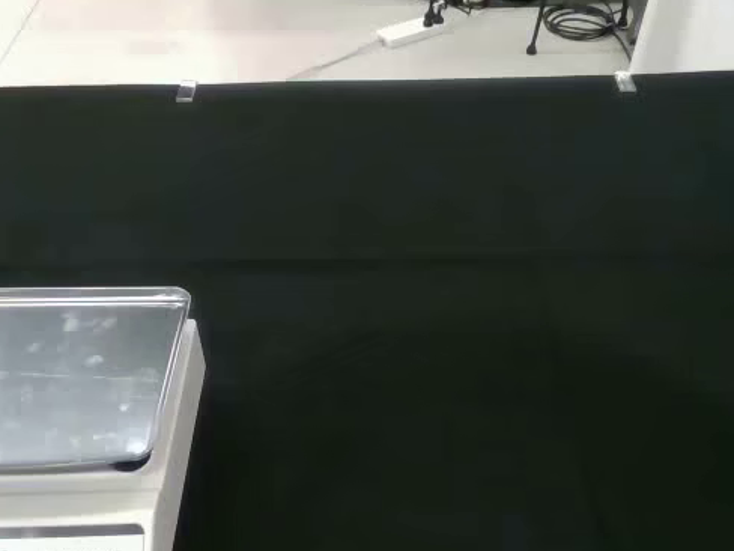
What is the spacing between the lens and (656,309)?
758 mm

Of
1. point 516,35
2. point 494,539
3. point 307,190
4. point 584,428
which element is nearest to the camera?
point 494,539

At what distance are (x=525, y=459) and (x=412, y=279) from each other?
0.212m

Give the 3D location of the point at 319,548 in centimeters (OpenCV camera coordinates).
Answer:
(-3.0, 17.4, 58.2)

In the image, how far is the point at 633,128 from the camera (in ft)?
3.227

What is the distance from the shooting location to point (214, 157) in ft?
3.101

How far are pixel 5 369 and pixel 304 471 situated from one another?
0.216 meters

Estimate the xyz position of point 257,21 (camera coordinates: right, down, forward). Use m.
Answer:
(-0.364, -0.849, 3.116)

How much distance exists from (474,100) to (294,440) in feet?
1.721

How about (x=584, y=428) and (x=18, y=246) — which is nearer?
(x=584, y=428)

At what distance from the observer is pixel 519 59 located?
289.3 cm

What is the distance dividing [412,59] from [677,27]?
37.23 inches

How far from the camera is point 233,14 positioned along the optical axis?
3.170 metres

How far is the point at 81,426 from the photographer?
0.597m

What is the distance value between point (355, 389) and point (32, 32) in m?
2.735

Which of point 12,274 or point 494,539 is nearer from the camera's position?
point 494,539

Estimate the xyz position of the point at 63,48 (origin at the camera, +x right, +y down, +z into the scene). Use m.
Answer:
(-0.954, -0.714, 2.958)

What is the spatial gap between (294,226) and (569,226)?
10.02 inches

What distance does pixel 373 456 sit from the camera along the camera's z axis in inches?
25.17

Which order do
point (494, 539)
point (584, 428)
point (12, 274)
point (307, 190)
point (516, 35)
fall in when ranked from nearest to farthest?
point (494, 539)
point (584, 428)
point (12, 274)
point (307, 190)
point (516, 35)

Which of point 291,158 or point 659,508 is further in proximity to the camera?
point 291,158

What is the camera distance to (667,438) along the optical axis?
650 mm

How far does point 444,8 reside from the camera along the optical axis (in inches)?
125.00
